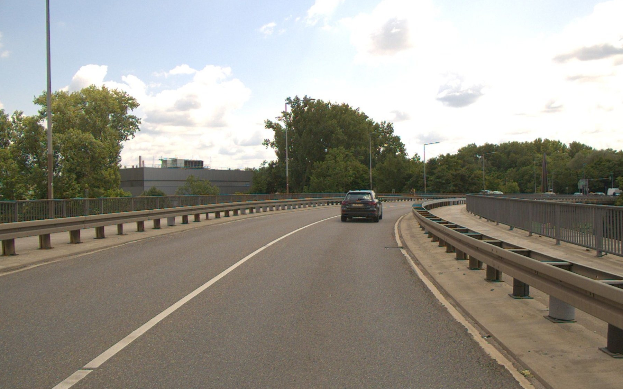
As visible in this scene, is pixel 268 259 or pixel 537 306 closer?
pixel 537 306

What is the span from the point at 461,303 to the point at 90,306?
4.89 metres

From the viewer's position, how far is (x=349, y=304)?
7506 millimetres

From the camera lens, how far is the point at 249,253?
13.2 meters

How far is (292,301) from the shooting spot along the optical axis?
7.70 metres

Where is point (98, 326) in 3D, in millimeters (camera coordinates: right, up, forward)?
(-2312, -1371, 6149)

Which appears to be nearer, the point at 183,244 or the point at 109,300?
the point at 109,300

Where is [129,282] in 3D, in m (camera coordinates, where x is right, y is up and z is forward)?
(-2.90, -1.33, 9.00)

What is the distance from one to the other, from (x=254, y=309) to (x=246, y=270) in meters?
3.37

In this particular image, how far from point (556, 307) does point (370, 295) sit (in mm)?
2866

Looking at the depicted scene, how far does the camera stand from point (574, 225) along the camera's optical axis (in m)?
12.5

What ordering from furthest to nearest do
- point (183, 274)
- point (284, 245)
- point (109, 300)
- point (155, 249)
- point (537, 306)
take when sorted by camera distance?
1. point (284, 245)
2. point (155, 249)
3. point (183, 274)
4. point (109, 300)
5. point (537, 306)

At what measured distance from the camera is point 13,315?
21.8 feet

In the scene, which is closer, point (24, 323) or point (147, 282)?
point (24, 323)

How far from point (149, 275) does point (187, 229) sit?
10340 millimetres

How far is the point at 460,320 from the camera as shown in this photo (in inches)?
261

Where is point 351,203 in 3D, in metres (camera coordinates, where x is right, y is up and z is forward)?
(1.81, -0.40, 24.98)

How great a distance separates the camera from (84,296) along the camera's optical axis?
7.86 m

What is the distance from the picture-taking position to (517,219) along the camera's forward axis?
57.2ft

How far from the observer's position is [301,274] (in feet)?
33.0

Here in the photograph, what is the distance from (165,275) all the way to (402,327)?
4.96 meters

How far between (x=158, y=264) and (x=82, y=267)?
139cm

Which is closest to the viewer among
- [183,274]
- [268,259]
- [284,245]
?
[183,274]
